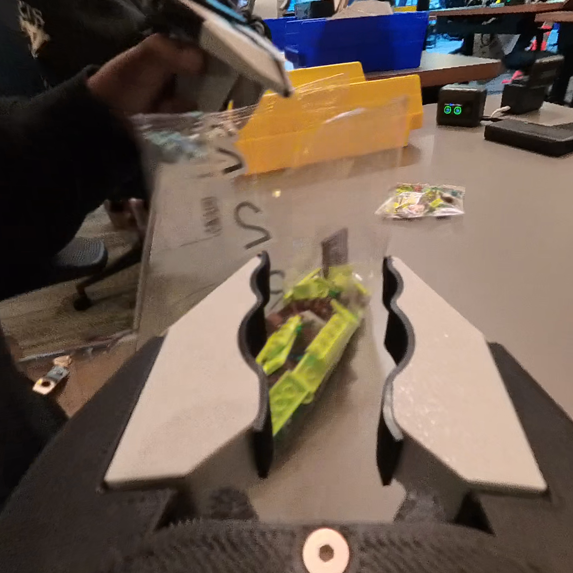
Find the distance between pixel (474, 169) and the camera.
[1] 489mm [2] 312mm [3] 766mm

[1]

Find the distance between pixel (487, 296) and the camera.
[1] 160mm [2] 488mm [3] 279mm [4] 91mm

[3]

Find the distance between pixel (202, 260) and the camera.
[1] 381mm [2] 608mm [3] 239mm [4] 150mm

[3]

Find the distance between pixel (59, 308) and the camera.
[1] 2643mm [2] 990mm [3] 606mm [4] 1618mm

[4]

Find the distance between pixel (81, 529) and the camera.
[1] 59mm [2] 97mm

[1]

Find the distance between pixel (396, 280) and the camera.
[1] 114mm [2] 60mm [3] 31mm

[1]

